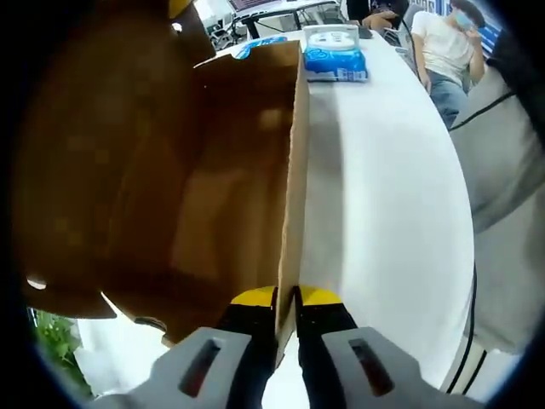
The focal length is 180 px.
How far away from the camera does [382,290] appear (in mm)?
121

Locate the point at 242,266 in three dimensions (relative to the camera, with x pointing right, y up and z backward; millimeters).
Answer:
(-37, -53, -155)

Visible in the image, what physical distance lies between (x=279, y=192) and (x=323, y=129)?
0.093 meters

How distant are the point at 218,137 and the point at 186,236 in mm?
133

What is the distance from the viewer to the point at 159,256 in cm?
15.9

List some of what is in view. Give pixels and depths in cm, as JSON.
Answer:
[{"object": "white bench", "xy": [382, 188], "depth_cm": 15.1}, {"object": "brown cardboard box", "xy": [213, 169], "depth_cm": 20.0}, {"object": "blue-and-white pack", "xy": [335, 57], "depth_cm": 17.8}]

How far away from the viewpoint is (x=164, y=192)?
0.170 metres

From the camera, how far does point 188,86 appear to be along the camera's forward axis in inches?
6.98

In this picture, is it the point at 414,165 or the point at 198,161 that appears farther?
the point at 198,161

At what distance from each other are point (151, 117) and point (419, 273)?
306 mm

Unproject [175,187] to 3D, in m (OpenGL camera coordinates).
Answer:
(-0.127, 0.024, -0.185)

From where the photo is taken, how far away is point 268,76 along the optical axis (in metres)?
0.190

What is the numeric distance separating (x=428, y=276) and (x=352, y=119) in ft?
0.618

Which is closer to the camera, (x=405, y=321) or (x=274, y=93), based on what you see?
(x=405, y=321)

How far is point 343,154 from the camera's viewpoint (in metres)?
0.173

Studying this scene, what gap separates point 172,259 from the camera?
0.171 meters

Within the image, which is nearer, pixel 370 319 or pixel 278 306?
pixel 278 306

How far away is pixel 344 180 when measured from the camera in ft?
0.537
